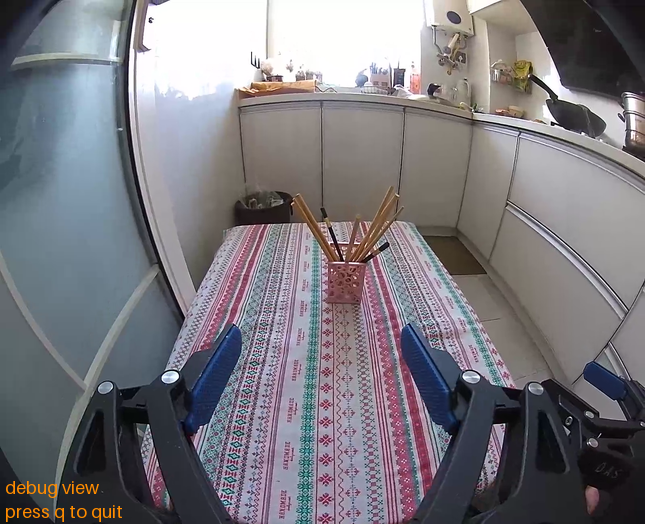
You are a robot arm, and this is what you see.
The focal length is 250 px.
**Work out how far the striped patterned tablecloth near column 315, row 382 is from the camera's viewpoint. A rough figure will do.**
Estimated at 342 mm.

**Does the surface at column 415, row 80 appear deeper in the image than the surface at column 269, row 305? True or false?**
true

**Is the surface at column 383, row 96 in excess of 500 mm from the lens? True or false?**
true

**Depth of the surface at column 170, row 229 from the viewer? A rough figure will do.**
Roughly 399 mm.

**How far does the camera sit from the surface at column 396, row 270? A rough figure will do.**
I'd estimate 585 mm.

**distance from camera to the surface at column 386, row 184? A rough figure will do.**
Roughly 1207 mm.

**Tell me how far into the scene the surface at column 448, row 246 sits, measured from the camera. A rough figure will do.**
Estimated at 1293 mm.

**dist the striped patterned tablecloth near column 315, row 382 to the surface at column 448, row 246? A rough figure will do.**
About 1231 mm.

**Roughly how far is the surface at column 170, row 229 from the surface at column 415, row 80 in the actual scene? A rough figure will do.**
I get 1791 mm.

